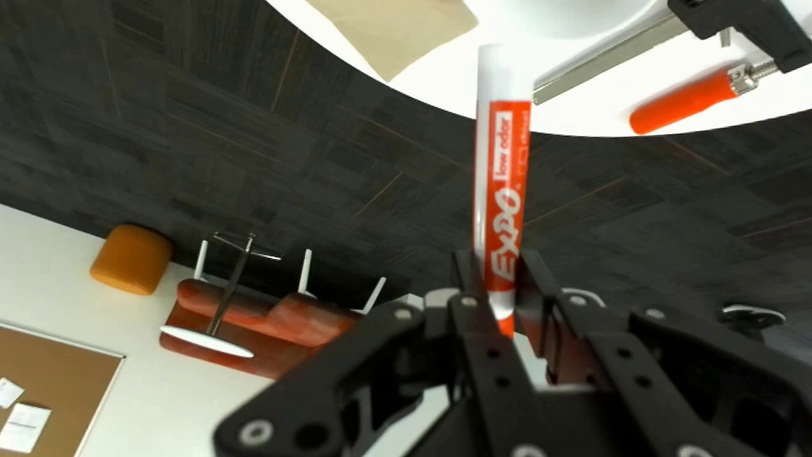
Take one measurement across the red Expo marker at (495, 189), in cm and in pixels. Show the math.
Real size: about 1.7 cm
Endpoints: (473, 189), (525, 191)
Size in the image = sqrt((525 - 473)^2 + (191 - 189)^2) = 52 px
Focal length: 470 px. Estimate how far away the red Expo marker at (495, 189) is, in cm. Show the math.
Depth = focal length * real size / size in the image = 470 * 1.7 / 52 = 15.4 cm
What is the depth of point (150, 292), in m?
5.068
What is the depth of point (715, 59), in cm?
34.7
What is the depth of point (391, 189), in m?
2.602
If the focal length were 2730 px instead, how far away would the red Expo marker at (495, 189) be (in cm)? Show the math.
Depth = focal length * real size / size in the image = 2730 * 1.7 / 52 = 89.2 cm
